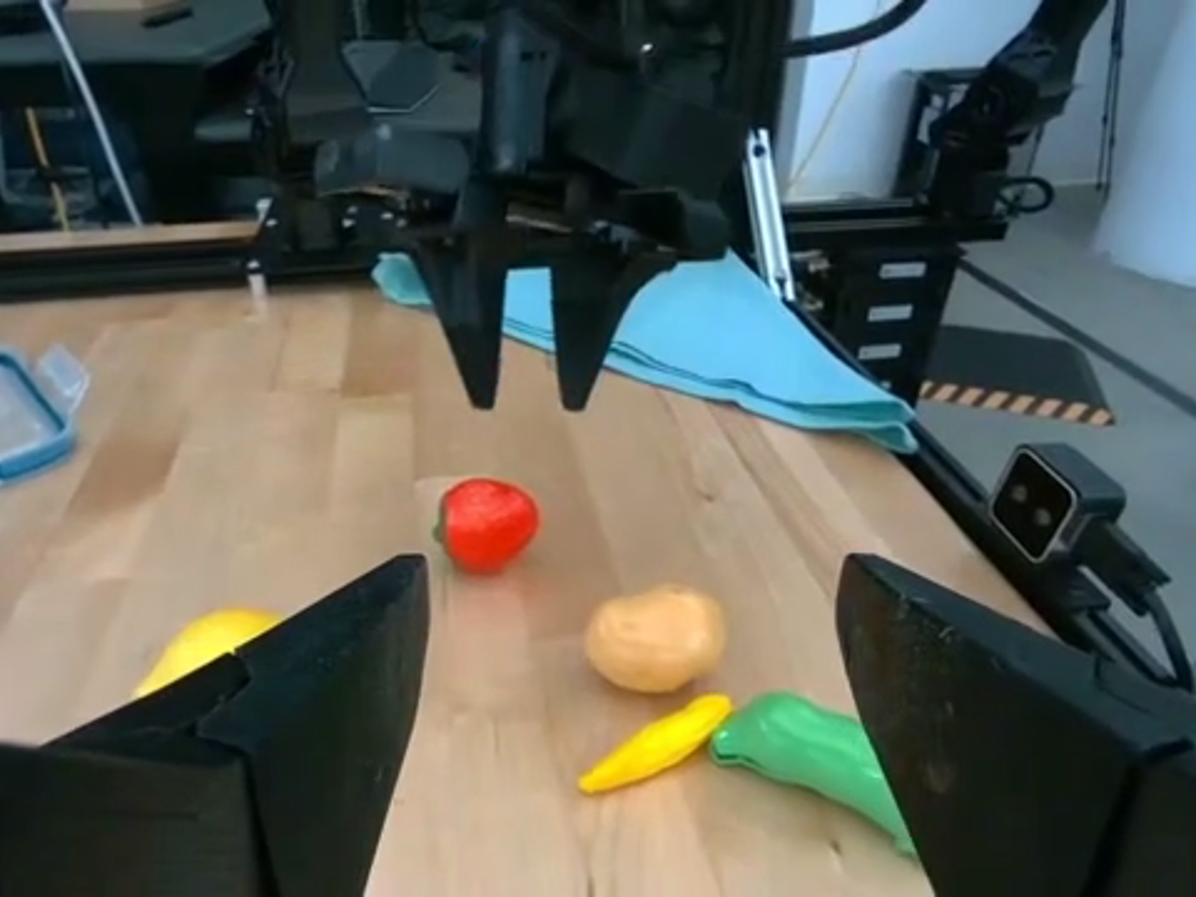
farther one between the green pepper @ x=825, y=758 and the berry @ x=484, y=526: berry
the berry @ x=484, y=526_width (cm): 5
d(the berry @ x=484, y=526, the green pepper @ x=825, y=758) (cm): 17
